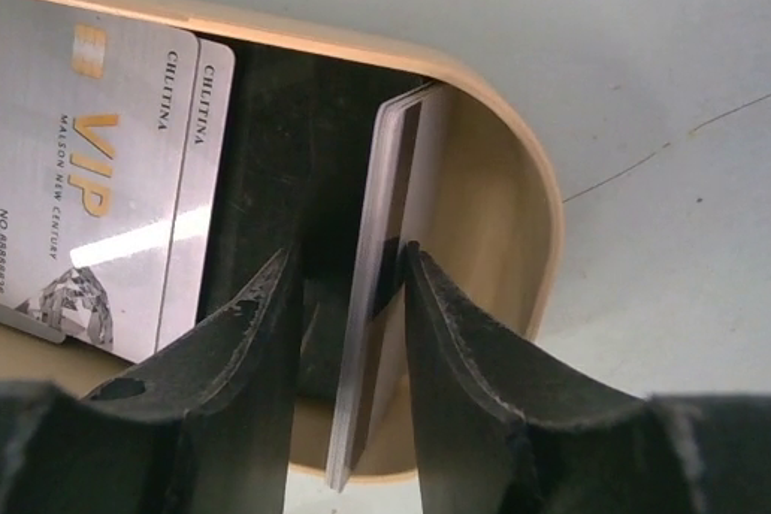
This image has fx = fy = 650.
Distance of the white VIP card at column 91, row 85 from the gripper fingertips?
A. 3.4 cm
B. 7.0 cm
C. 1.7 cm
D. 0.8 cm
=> B
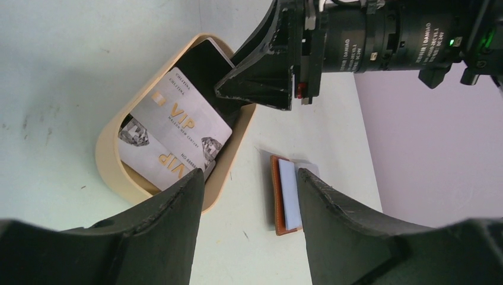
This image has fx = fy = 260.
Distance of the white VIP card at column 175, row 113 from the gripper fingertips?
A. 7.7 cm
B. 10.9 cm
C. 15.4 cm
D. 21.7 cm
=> B
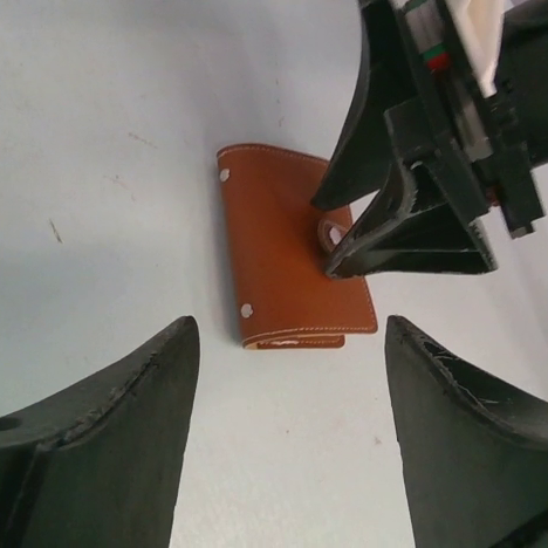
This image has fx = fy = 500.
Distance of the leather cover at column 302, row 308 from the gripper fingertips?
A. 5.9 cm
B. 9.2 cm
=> B
